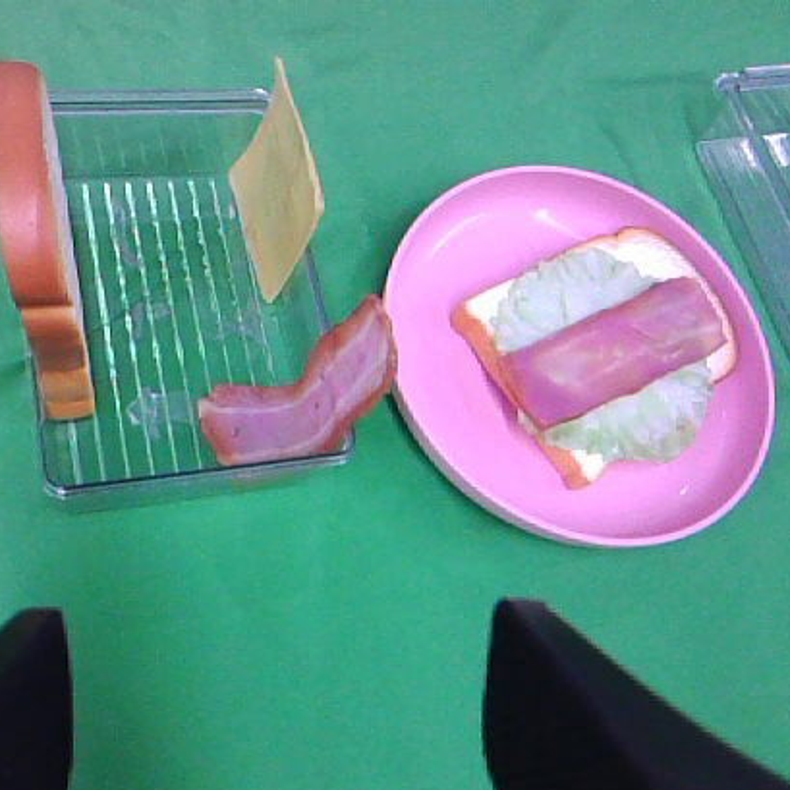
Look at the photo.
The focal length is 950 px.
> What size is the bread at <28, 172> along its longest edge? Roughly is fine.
Maybe 15cm.
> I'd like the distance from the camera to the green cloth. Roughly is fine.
Depth: 42cm.
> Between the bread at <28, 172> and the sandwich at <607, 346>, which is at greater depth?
Farther: the sandwich
